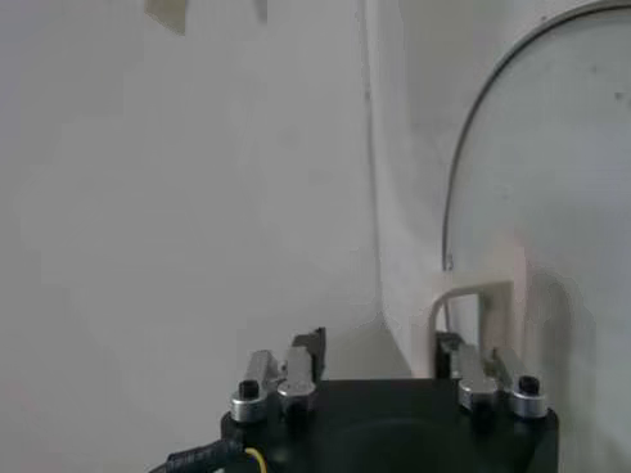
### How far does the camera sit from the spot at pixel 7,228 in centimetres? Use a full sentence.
The spot at pixel 7,228 has a depth from the camera of 59.4cm.

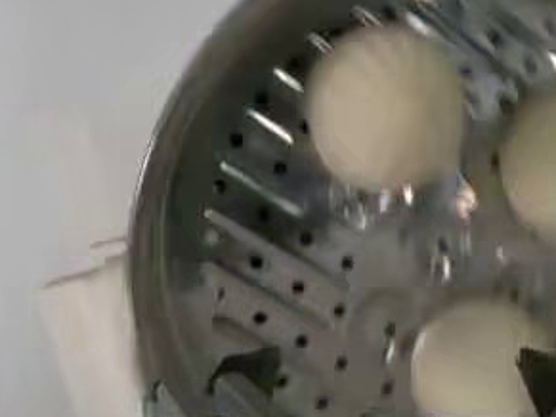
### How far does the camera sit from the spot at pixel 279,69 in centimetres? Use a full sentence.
The spot at pixel 279,69 has a depth from the camera of 29.9cm.

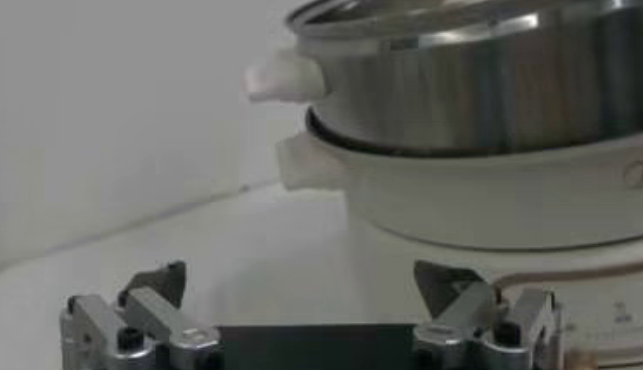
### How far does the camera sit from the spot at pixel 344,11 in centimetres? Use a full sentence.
The spot at pixel 344,11 has a depth from the camera of 45.4cm.

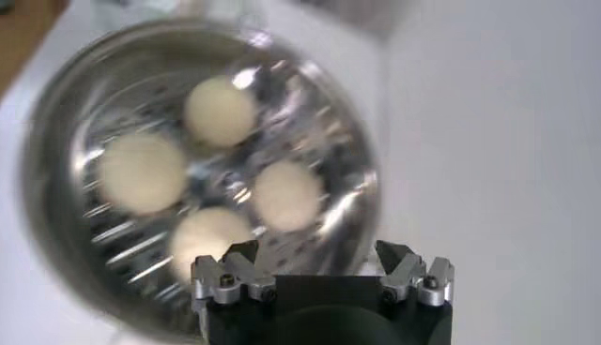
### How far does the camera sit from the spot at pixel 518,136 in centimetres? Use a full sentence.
The spot at pixel 518,136 has a depth from the camera of 44.1cm.

